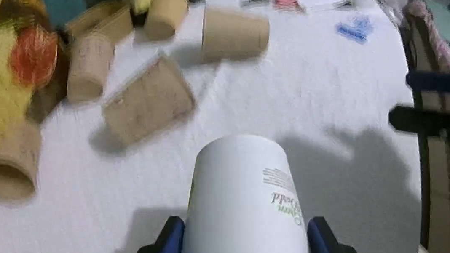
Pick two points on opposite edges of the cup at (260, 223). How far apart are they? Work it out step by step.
True size ≈ 4.9 cm
Edge pixels: (185, 226), (303, 222)
Size in the image = √((303 - 185)² + (226 - 222)²) = 118 px
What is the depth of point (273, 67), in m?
0.33
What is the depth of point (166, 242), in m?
0.09
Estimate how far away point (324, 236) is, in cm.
9.3
